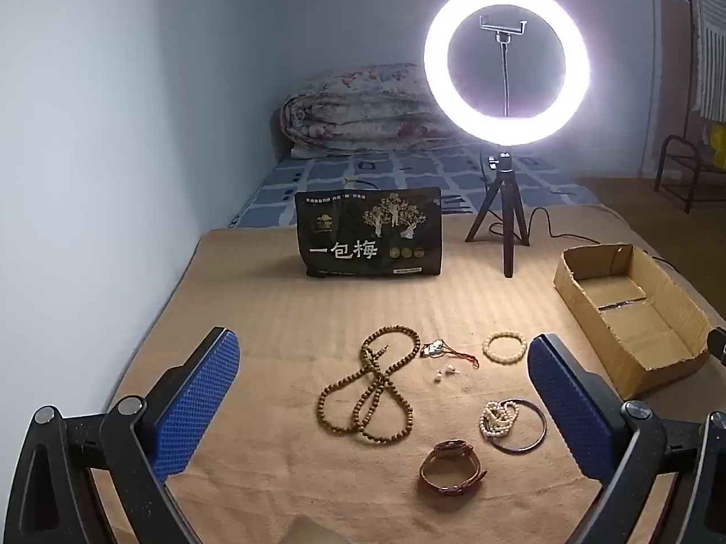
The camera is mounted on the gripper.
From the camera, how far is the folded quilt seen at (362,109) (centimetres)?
Somewhere near 123.7 cm.

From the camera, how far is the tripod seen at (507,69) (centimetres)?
Somewhere near 47.1 cm.

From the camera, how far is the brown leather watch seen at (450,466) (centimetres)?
Somewhere near 28.8 cm.

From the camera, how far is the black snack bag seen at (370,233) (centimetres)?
Somewhere near 57.1 cm.

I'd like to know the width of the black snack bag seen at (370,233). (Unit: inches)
5.7 in wide.

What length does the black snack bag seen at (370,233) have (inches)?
Probably 9.4 in.

